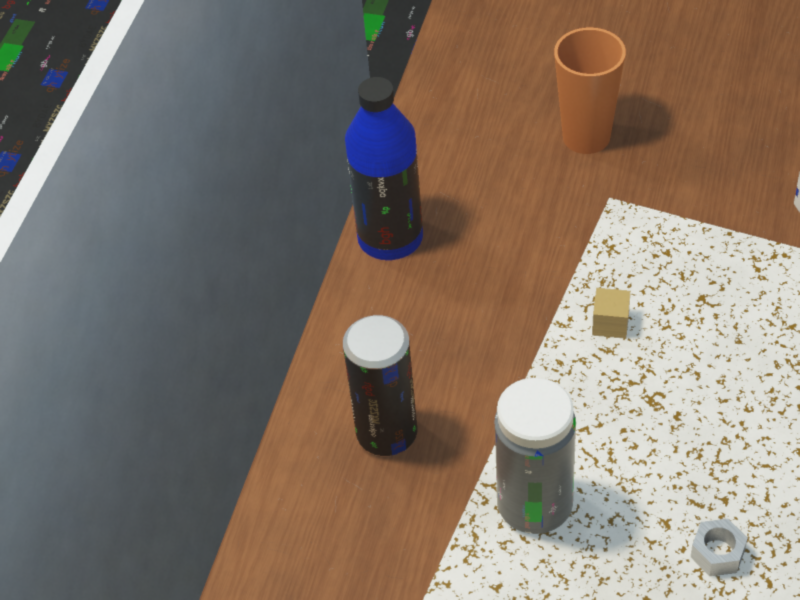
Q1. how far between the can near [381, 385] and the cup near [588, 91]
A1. 0.39 m

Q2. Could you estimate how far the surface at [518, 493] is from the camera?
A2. 1.28 m

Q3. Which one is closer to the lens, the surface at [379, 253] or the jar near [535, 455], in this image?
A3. the jar near [535, 455]

